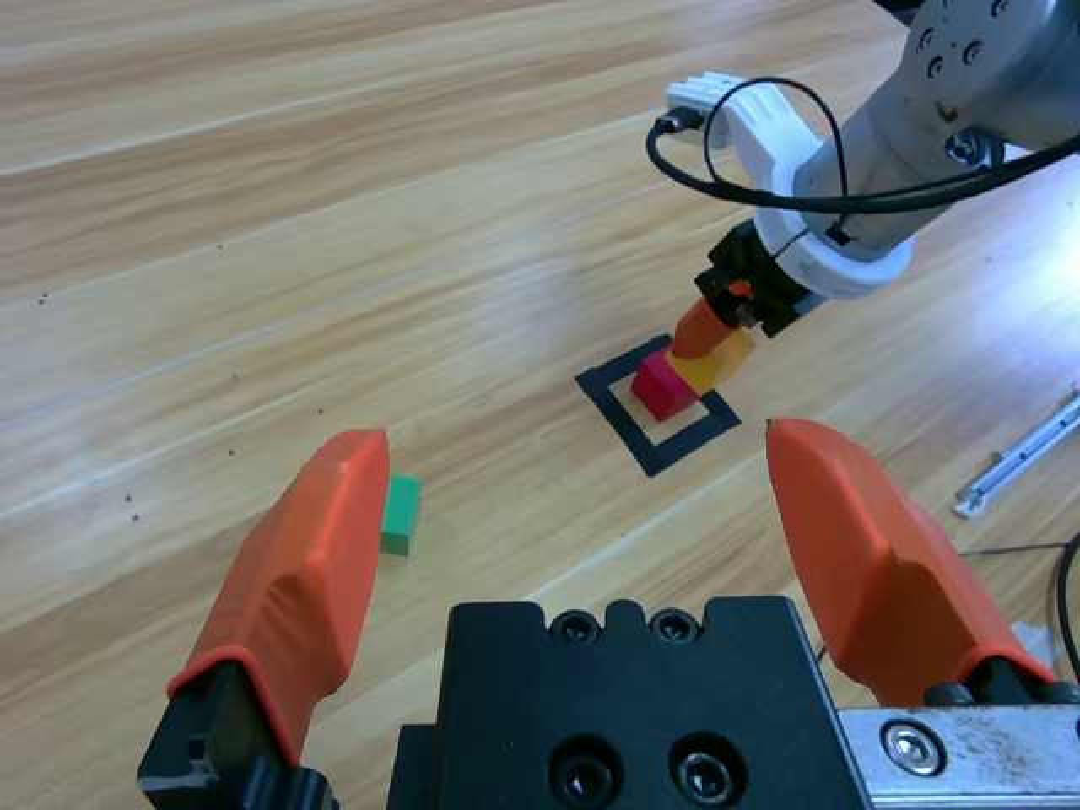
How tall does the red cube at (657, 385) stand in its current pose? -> roughly 4.7 cm
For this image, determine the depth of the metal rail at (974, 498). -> roughly 53.5 cm
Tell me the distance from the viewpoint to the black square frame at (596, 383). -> roughly 54.4 cm
